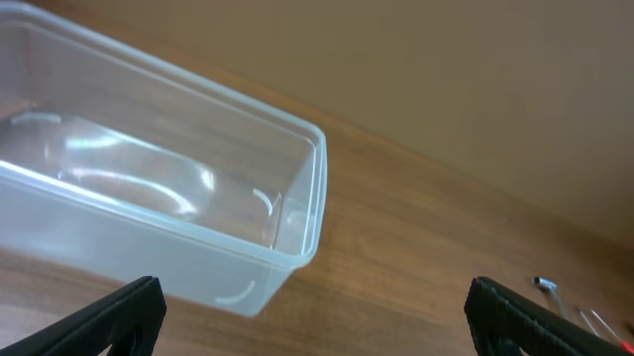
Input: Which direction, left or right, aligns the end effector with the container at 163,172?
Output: left
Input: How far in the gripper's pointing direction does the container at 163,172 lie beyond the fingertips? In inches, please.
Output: approximately 9.4 in
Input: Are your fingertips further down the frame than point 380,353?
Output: no
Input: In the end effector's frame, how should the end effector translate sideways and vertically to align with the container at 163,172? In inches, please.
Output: left 6.4 in / down 2.8 in
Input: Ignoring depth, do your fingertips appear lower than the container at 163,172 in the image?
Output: yes
